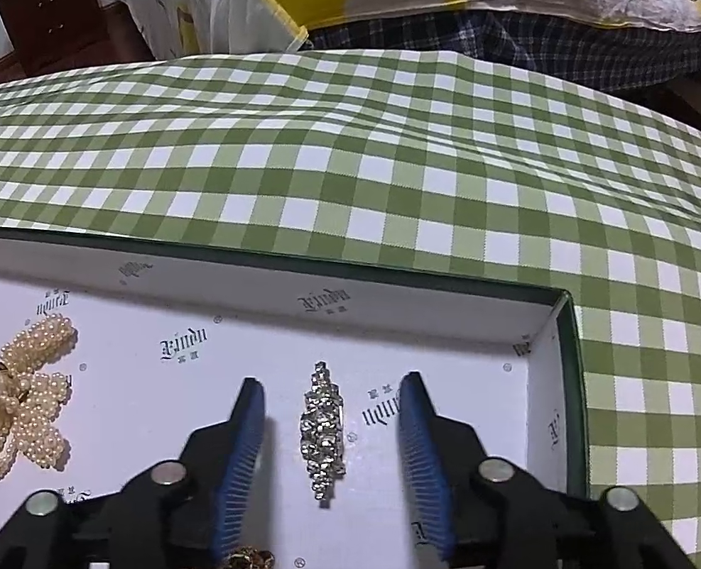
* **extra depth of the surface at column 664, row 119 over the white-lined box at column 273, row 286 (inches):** 5.4
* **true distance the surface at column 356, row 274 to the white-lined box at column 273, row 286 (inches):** 1.1
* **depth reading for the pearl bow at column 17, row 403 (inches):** 5.0
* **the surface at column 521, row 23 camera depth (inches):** 16.5
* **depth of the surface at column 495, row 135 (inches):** 10.1
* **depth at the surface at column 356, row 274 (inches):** 5.3
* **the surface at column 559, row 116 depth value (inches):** 10.7
